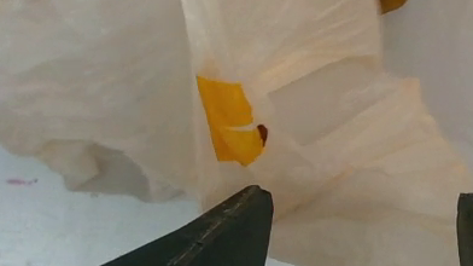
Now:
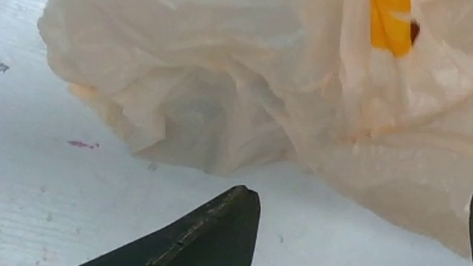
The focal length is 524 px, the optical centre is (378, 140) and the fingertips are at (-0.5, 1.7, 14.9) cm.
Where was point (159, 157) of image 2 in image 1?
[97, 190]
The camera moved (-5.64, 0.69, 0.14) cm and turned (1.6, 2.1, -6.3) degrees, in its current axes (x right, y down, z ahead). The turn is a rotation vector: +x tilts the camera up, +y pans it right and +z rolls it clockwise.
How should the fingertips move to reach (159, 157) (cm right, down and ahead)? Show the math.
In image 1: (97, 190)
Lens distortion: small
Without the rotation = (97, 190) rotated by (-1.6, -2.1, 6.3) degrees = (66, 173)
Disparity in x = 66 − 159 = -93 px
Pixels from centre = 66 − 378 = -312 px
Depth = (focal length × move right − pixels from centre × move ahead) ÷ disparity = (524 × (-5.64) − (-312) × 0.14) ÷ (-93) = (-2955.36 − (-43.68)) ÷ (-93) = -2911.68 ÷ (-93) = 31.3 cm
Right of the camera = (x − centre x) × depth ÷ focal length = (159 − 378) × 31.3 ÷ 524 = -13.1 cm
Down from the camera = (y − centre y) × depth ÷ focal length = (157 − 140) × 31.3 ÷ 524 = 1.0 cm
Offset = (right, down, depth) − fingertips = (-13.1, 1.0, 31.3) − (-0.5, 1.7, 14.9) = (-12.6, -0.7, 16.4) cm
If I closed now, would that point be between the fingertips? no
